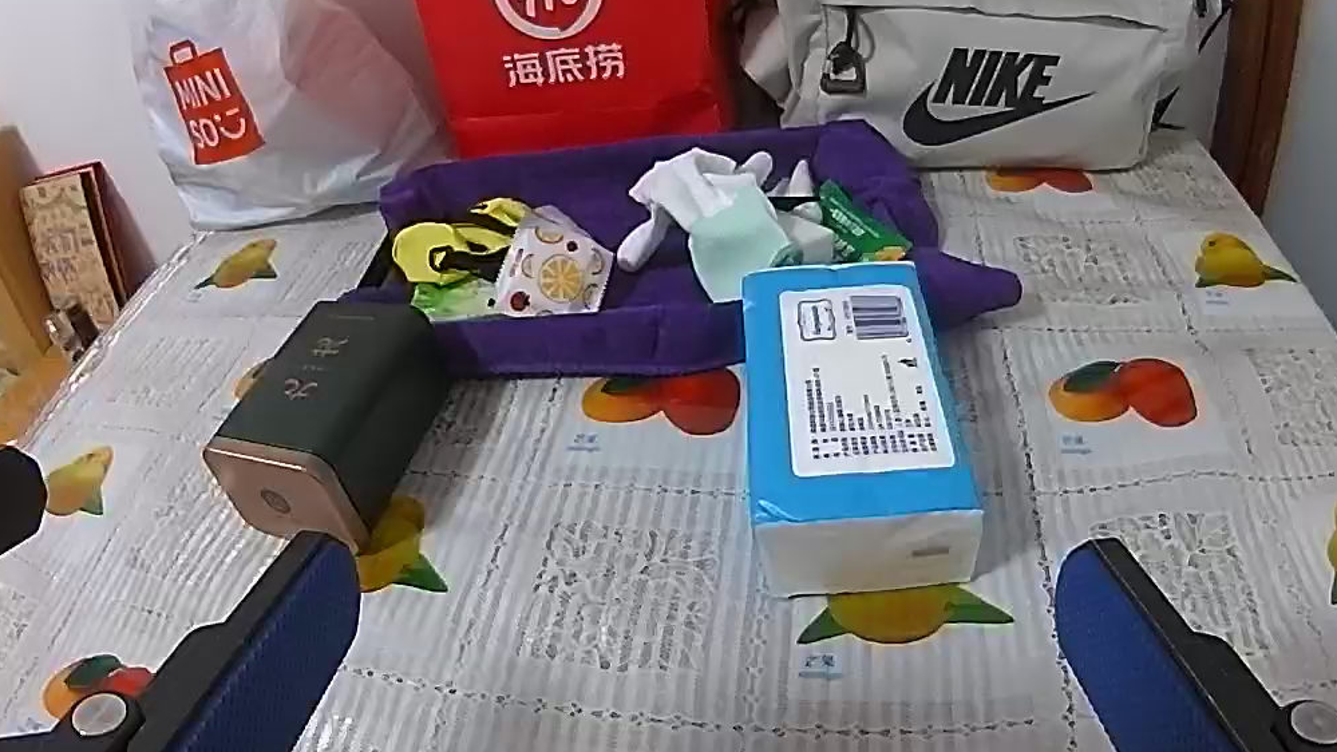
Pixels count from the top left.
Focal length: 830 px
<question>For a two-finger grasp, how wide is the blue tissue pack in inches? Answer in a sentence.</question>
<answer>The breadth of the blue tissue pack is about 3.4 in.</answer>
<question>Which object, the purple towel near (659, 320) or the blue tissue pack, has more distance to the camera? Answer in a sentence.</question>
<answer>Between the blue tissue pack and the purple towel near (659, 320), the one that lies farther from the camera is the purple towel.</answer>
